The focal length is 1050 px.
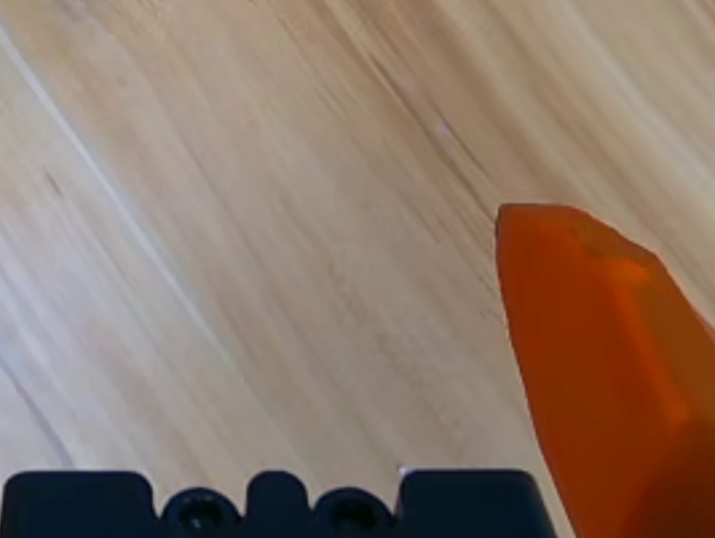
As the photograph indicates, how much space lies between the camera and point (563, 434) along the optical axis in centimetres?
13.5

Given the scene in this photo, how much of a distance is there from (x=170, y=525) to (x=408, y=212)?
10.97 inches

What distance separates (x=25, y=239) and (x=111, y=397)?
59 millimetres

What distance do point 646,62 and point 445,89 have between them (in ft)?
0.220

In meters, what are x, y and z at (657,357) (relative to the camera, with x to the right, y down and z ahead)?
(0.030, 0.009, 0.117)

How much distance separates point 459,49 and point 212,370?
0.440 ft

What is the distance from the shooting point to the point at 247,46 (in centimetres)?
34.6

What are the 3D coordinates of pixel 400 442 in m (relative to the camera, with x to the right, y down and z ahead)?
(0.012, 0.055, 0.352)

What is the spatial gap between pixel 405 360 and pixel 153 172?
102mm

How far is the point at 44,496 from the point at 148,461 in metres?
0.267

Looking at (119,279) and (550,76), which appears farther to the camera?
(550,76)

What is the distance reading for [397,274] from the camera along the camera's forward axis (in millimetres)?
352

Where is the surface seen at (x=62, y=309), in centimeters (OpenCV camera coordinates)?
(-9.6, 1.4, 33.5)

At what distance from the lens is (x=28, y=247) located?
33.4cm

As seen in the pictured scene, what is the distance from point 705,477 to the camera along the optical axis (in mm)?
111

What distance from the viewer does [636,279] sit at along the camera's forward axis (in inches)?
4.96

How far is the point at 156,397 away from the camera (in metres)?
0.340

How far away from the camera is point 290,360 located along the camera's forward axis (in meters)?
0.347

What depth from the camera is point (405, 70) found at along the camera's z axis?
0.354m
